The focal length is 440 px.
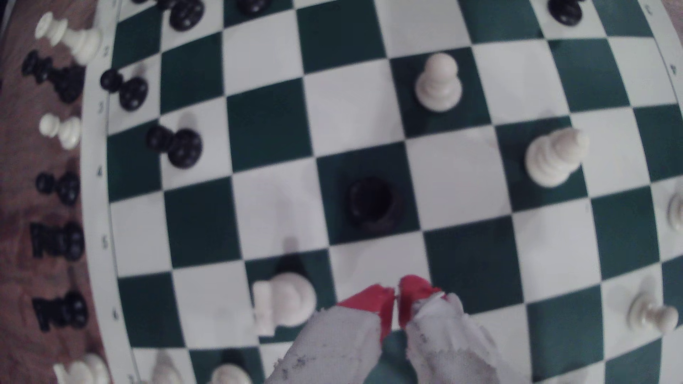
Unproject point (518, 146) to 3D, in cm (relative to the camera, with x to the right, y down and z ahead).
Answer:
(6.6, -2.2, 17.0)

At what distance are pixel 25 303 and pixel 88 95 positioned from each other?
14.6 cm

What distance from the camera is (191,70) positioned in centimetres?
19.3

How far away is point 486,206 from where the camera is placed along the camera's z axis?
0.170m

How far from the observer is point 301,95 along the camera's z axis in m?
0.184

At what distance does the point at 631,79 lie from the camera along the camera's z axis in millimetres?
165

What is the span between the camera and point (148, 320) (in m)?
0.182

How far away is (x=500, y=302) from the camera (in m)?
0.164

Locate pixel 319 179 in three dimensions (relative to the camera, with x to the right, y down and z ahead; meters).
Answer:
(-0.016, -0.009, 0.179)

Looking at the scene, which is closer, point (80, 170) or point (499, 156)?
point (499, 156)

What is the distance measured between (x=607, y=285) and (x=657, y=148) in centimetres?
7.1

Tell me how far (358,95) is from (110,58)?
0.152 meters

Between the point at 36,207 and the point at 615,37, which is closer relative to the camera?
the point at 615,37

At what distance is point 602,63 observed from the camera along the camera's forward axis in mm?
168

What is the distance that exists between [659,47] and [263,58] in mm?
207

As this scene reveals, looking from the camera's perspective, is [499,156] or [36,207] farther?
[36,207]

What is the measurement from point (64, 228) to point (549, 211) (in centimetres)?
23.7

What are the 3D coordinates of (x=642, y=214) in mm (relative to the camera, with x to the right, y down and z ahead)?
(128, 6, 159)

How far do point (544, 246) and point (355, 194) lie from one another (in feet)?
0.263

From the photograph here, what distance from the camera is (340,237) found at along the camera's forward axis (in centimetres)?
17.5

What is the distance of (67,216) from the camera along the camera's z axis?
0.196 m
